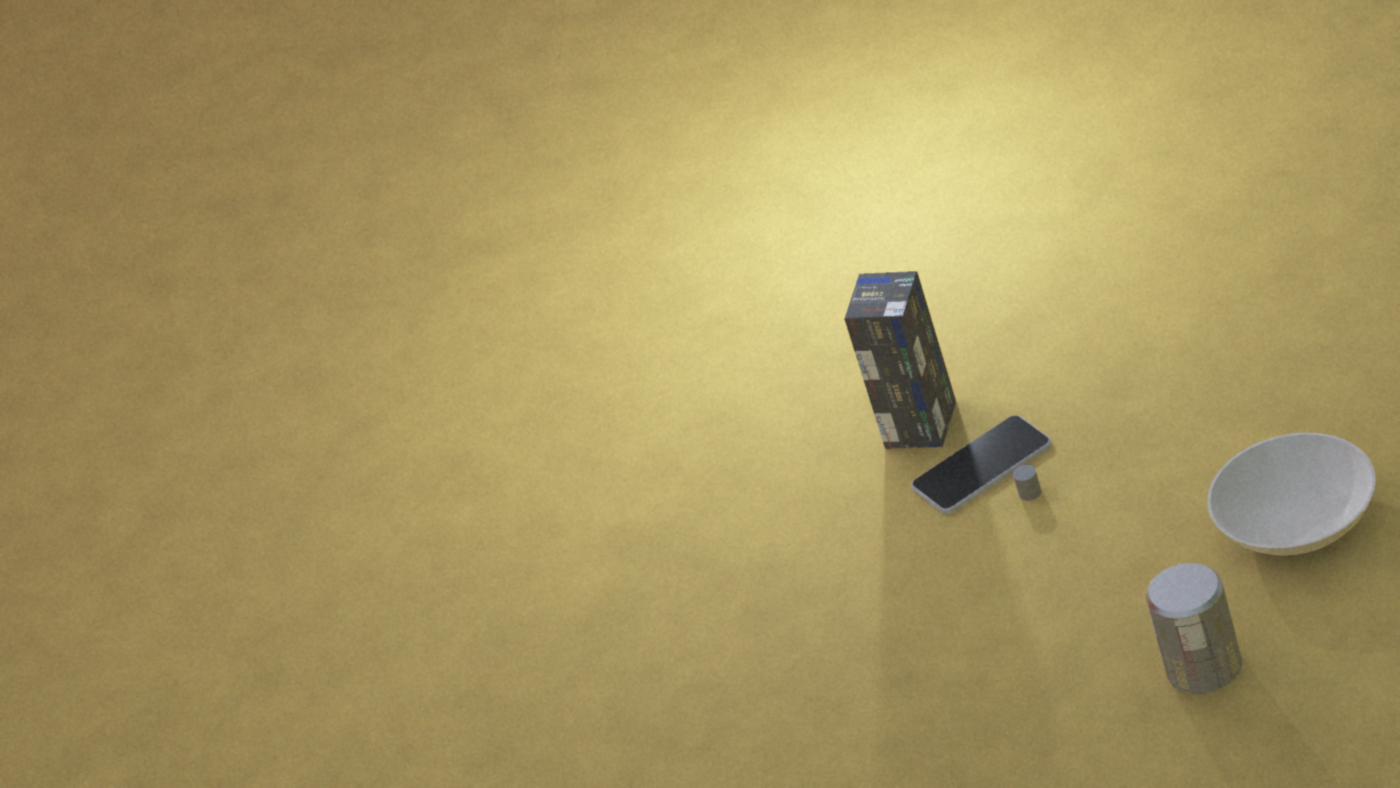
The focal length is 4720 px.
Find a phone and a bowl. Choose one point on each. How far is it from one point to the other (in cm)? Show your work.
Phone: pixel (981, 464), depth ~ 482.7 cm
Bowl: pixel (1292, 493), depth ~ 467.7 cm
Gap across the image ~ 30.1 cm
Depth gap = 482.7 - 467.7 = 15.0 cm
Straight-line distance = sqrt(gap across the image**2 + depth gap**2) = sqrt(30.1**2 + 15.0**2) = 33.6 cm
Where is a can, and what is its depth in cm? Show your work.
Location: (1194, 628)
Edge pixels: (1177, 565), (1210, 692)
Apparent size = sqrt((1210 - 1177)**2 + (692 - 565)**2) = 131 px
True size ~ 12.7 cm
Depth = focal length * true size / apparent size = 4720 * 12.7 / 131 = 457.6 cm
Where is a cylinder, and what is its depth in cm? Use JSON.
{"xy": [1027, 482], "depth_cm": 476.2}
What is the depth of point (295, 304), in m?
5.360
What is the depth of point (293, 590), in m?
4.974
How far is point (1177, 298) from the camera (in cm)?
495.9
